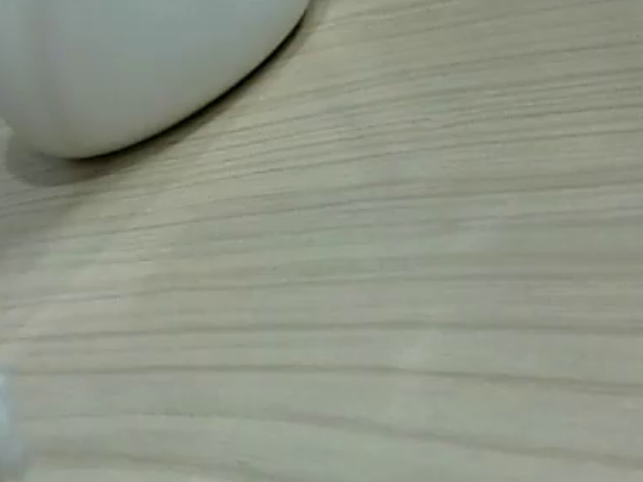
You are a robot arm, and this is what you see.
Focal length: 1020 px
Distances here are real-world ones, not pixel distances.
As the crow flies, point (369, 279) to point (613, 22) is 6.4 cm.
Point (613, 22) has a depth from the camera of 16.2 cm.
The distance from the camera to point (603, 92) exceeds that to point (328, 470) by 3.4 cm.
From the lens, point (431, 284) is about 13.0 cm away.
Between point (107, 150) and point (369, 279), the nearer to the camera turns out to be point (369, 279).
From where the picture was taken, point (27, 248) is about 22.0 cm away.
